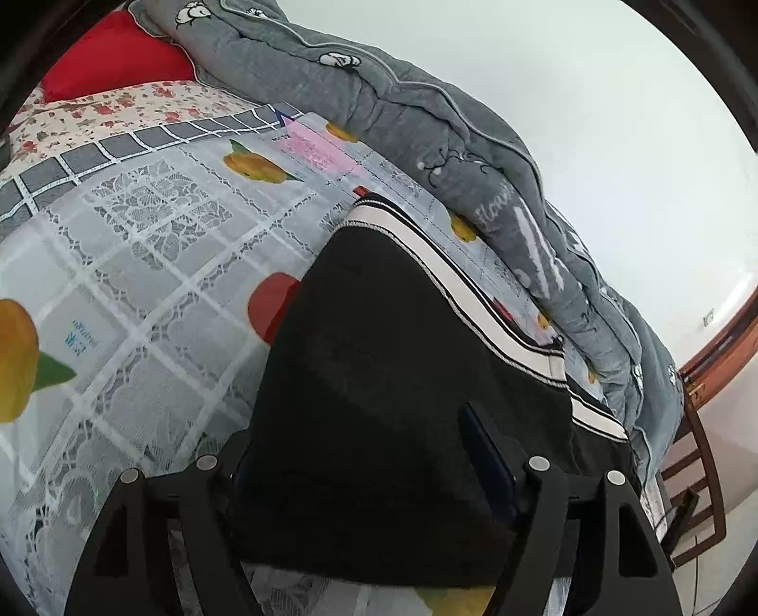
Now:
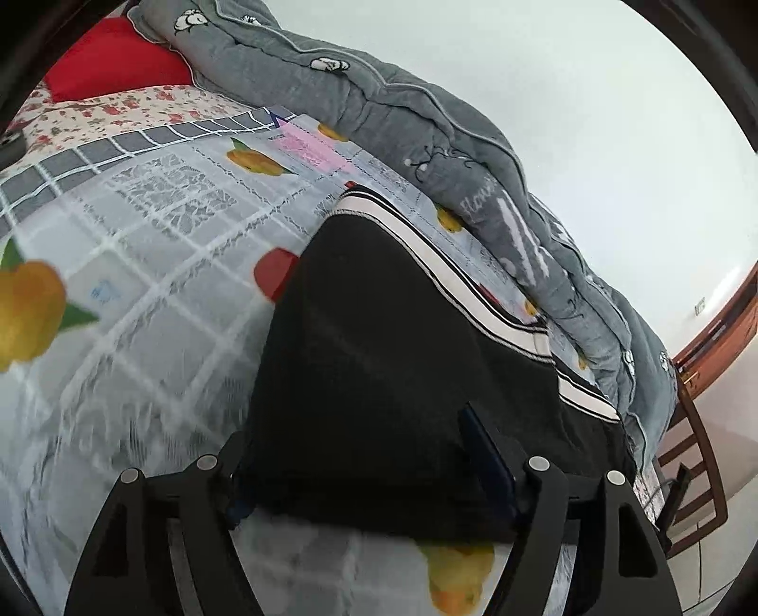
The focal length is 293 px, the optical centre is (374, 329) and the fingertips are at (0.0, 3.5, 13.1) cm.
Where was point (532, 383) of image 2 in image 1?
[544, 404]
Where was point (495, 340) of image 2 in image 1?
[510, 363]
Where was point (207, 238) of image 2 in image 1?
[196, 265]
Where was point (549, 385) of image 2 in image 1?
[562, 409]
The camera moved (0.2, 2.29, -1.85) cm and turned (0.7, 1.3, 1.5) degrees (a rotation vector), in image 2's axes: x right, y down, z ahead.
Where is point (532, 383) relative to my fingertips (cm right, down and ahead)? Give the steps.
Match in image 1: (544, 404)
Lens distortion: too large to triangulate
Depth ≈ 22.1 cm
Right of the camera ≈ 13.5 cm
Down from the camera ≈ 4.6 cm
Offset = (right, down, depth) − fingertips = (13.5, 4.6, 22.1) − (0.0, 3.5, 13.1) = (13.5, 1.1, 9.0) cm
Between the fingers? no
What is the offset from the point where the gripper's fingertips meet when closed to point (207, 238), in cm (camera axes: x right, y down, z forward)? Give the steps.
Match in image 1: (196, 265)
Lens distortion: too large to triangulate
Depth ≈ 13.9 cm
Right of the camera ≈ -9.4 cm
Down from the camera ≈ -5.1 cm
Offset = (right, down, depth) − fingertips = (-9.4, -5.1, 13.9) − (0.0, 3.5, 13.1) = (-9.4, -8.6, 0.8) cm
Between the fingers? no
